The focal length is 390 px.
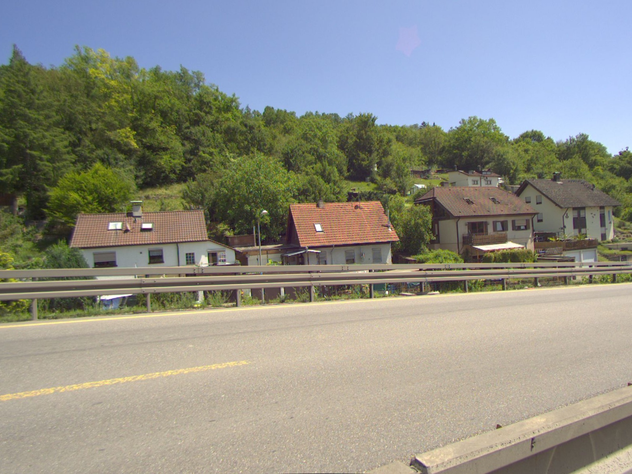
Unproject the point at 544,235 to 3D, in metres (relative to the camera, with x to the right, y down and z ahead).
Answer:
(33.36, -0.27, 55.78)

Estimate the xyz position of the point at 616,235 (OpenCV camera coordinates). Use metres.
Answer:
(49.65, -0.24, 62.82)

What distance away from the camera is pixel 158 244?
3515cm

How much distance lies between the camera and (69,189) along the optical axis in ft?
132

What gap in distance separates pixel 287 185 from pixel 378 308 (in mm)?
40911

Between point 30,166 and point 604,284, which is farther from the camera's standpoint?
point 30,166

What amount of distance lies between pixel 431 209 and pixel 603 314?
38.3 meters

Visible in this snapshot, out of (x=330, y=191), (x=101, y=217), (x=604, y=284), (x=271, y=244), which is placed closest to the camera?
(x=604, y=284)

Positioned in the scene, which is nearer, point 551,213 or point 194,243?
point 194,243

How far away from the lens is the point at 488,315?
7.79 m

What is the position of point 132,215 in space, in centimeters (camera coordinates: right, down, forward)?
(-1695, -193, 3658)

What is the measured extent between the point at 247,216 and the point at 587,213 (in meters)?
53.7

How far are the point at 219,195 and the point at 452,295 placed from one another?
139 ft

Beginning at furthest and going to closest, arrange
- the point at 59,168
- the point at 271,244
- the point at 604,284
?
the point at 59,168
the point at 271,244
the point at 604,284

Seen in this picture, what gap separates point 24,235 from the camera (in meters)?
41.3

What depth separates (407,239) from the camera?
42949 millimetres

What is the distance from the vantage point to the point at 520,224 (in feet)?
159

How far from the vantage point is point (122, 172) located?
4815cm

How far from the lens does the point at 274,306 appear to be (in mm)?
8580

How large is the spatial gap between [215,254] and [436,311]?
101 feet

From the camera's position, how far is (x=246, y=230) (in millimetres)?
46385

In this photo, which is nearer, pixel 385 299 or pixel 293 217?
pixel 385 299

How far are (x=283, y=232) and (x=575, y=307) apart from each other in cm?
4175
